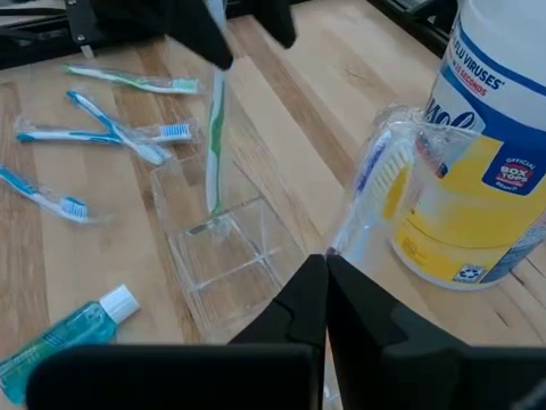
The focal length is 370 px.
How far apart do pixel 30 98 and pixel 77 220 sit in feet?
0.70

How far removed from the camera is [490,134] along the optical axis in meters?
0.17

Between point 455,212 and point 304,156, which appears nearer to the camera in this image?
point 455,212

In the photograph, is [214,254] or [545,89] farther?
[214,254]

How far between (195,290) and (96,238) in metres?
0.10

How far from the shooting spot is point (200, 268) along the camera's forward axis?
0.30 meters

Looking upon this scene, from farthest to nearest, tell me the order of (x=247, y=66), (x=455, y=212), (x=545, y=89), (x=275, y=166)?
(x=247, y=66) > (x=275, y=166) > (x=455, y=212) > (x=545, y=89)

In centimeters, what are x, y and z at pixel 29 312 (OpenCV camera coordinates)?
(-18.3, 8.1, 28.3)

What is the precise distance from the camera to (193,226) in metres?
0.33

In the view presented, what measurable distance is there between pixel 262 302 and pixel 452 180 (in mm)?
160

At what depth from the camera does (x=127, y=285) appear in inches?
11.58

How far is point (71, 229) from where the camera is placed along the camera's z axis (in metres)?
0.33

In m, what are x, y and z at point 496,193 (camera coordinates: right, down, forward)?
(0.119, -0.006, 0.190)

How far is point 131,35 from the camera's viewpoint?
0.50 meters

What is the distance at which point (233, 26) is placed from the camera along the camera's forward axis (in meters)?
0.53

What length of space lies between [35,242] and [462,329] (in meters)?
0.35

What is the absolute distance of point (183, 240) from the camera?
0.32 m
